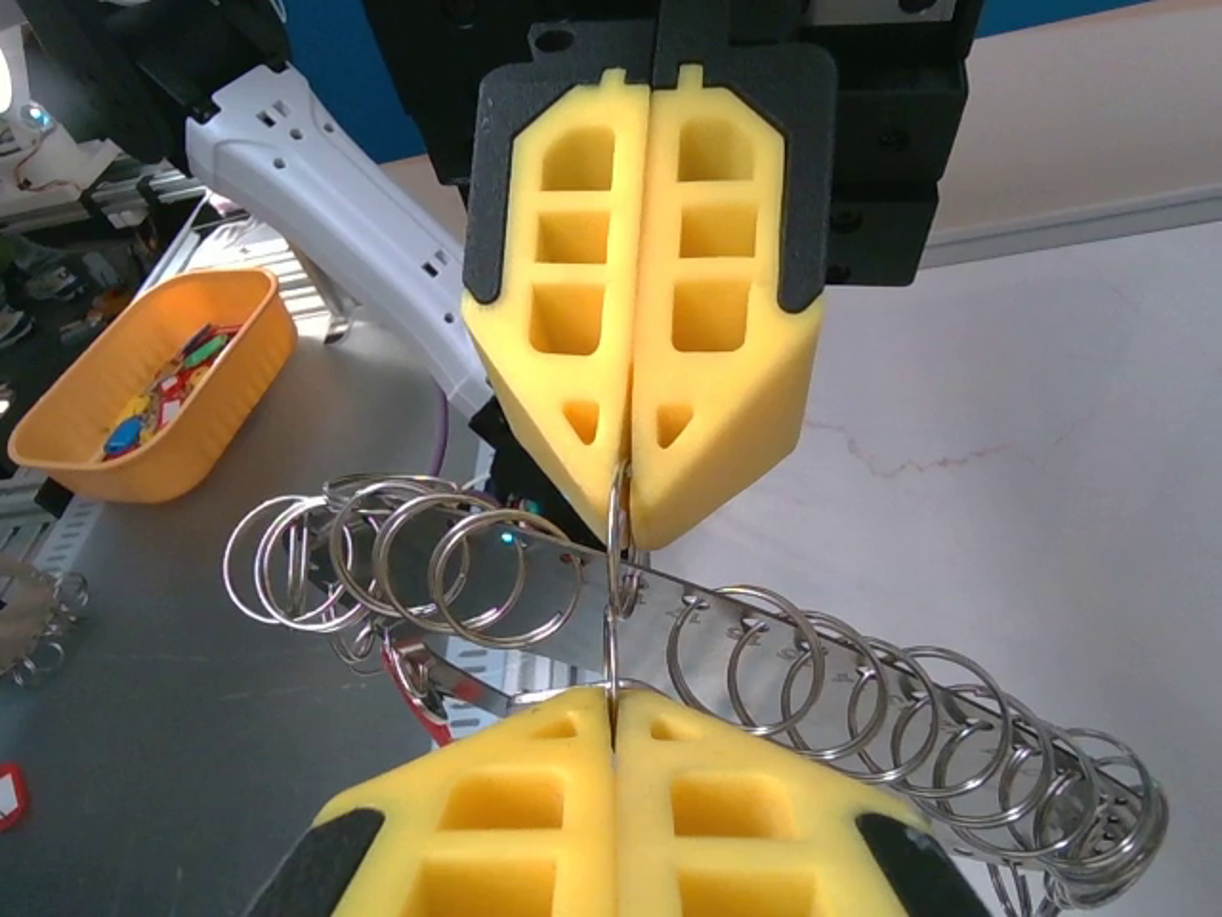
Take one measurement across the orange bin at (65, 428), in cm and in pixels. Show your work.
Physical span ≈ 24.5 cm
Edge pixels: (72, 490), (275, 277)
Span in pixels = sqrt((275 - 72)^2 + (490 - 277)^2) = 294 px
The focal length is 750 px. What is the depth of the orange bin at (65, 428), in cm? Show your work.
Distance from the camera = focal length * physical span / span in pixels = 750 * 24.5 / 294 = 62.5 cm
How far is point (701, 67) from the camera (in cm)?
10.9
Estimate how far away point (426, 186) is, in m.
0.67
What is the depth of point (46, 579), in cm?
55.3
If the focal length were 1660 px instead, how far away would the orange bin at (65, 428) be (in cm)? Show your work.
Distance from the camera = focal length * physical span / span in pixels = 1660 * 24.5 / 294 = 138.3 cm
